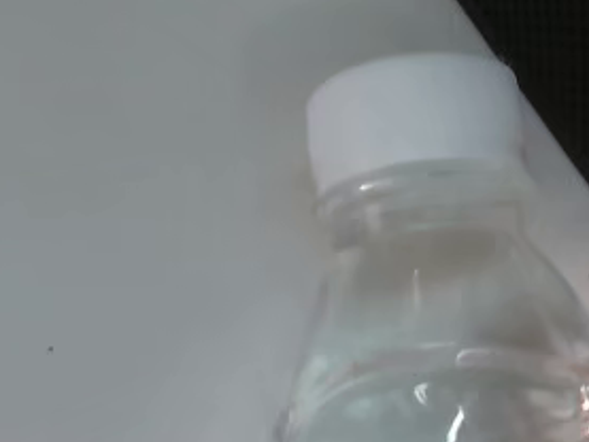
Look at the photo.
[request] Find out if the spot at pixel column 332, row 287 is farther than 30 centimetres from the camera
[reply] No.
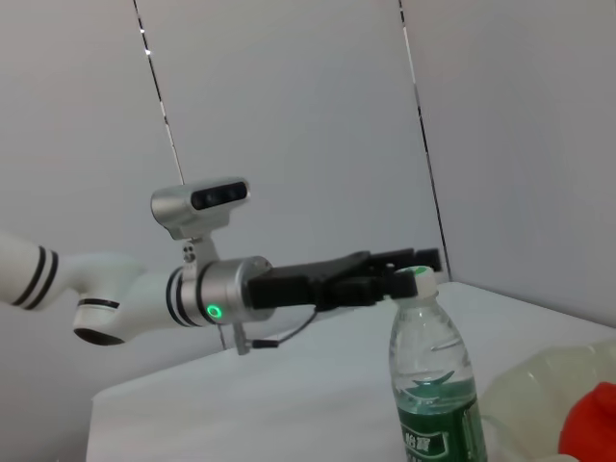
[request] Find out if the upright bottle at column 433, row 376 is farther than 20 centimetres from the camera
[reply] Yes.
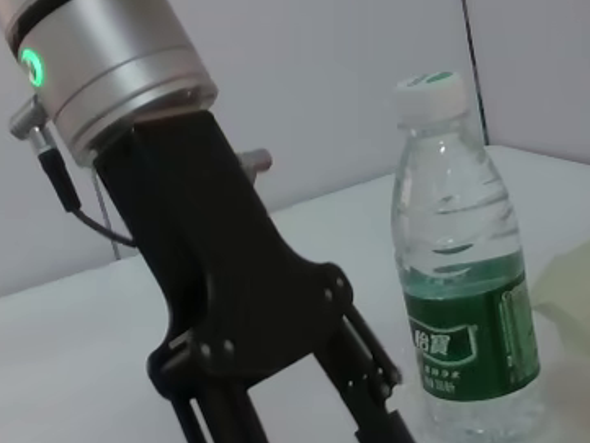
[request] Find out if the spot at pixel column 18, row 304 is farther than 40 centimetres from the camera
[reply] Yes.
